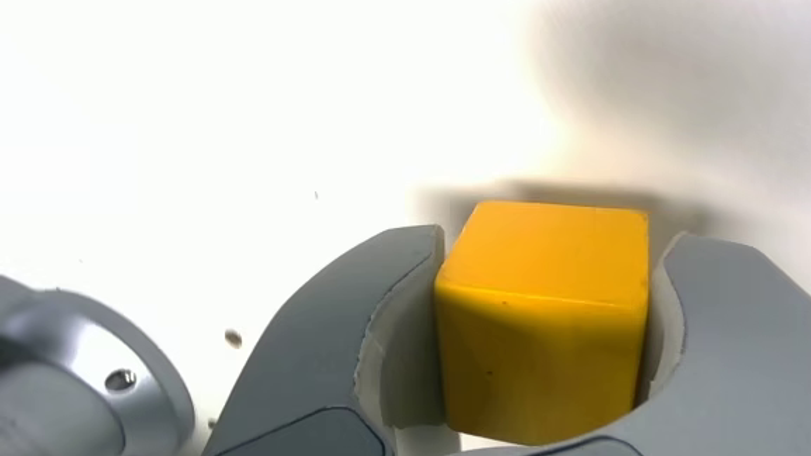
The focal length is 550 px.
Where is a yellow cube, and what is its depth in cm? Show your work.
Pixel: (544, 317)
Endpoints: (434, 320), (645, 328)
Size in pixels = sqrt((645 - 434)^2 + (328 - 320)^2) = 211 px
Real size: about 3.9 cm
Distance from the camera = focal length * real size / size in pixels = 550 * 3.9 / 211 = 10.2 cm
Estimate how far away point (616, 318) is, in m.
0.096
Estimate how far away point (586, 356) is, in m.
0.101
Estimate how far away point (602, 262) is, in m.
0.107
